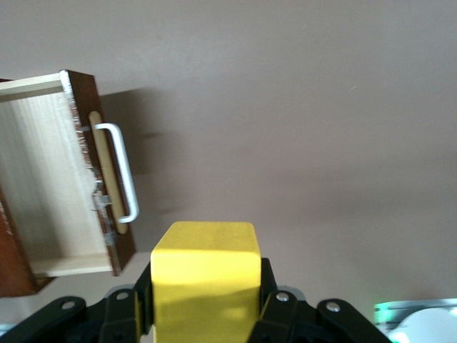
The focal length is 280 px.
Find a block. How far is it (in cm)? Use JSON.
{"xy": [205, 264], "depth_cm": 11.9}
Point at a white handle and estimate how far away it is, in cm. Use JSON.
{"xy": [119, 148], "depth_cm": 43.4}
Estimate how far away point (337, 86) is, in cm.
51.9
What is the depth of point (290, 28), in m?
0.504
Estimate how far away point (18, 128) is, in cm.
46.8
